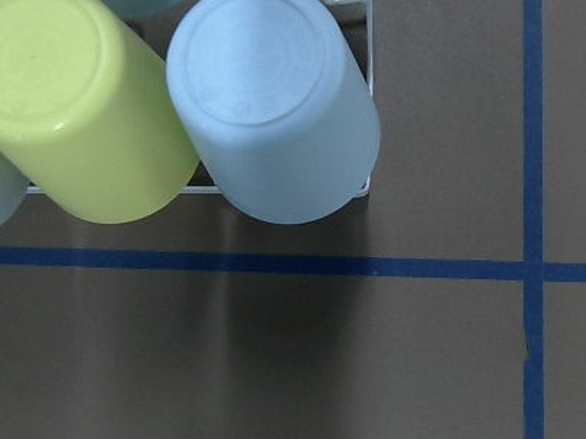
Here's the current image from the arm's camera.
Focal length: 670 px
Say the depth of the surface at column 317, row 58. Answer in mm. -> About 204 millimetres.
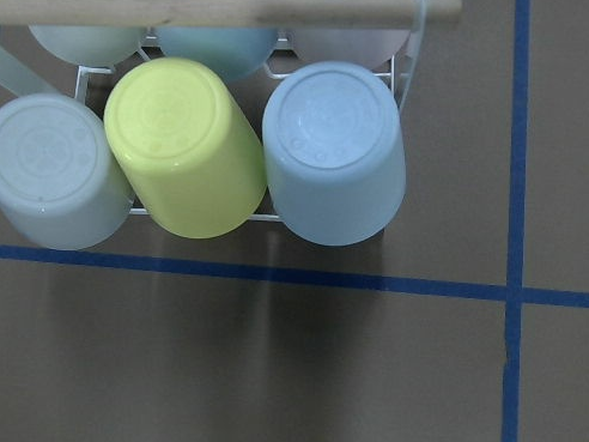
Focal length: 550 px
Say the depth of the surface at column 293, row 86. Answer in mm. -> About 236 millimetres.
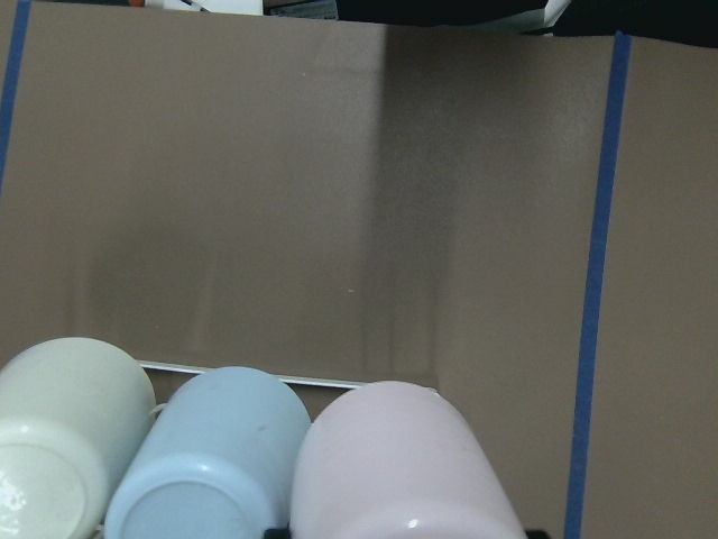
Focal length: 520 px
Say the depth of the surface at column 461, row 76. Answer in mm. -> About 337 millimetres.
